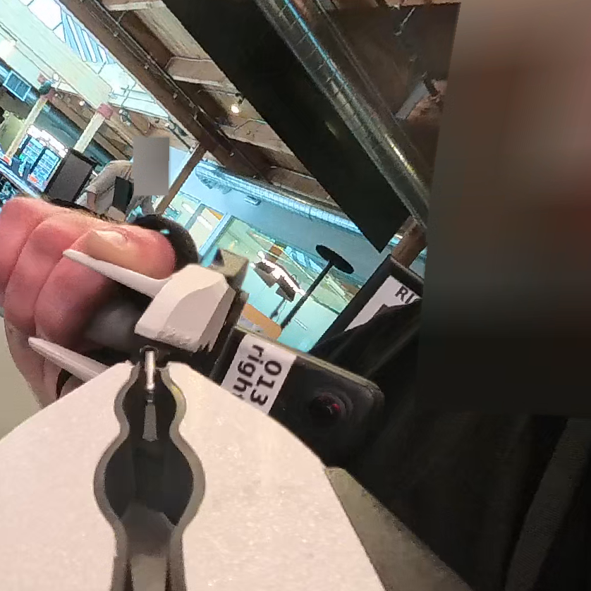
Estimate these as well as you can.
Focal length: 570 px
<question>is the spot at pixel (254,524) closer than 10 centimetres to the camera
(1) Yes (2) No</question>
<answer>1</answer>
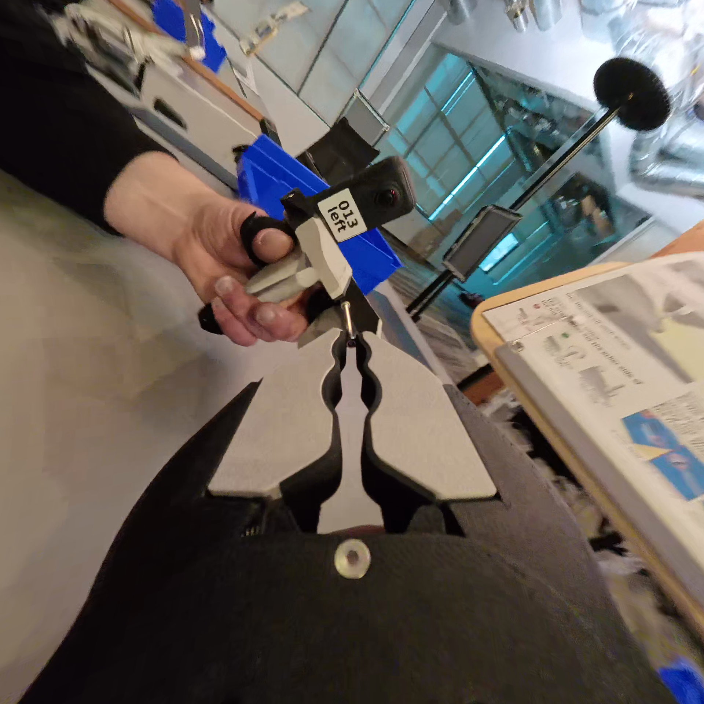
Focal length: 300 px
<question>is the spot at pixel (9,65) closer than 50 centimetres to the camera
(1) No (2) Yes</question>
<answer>2</answer>
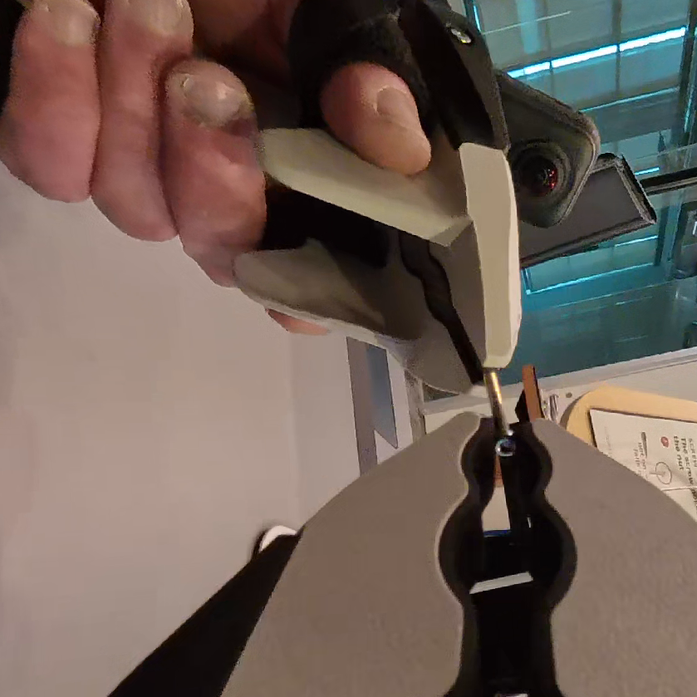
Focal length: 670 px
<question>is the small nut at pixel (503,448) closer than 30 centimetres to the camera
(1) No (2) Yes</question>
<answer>2</answer>
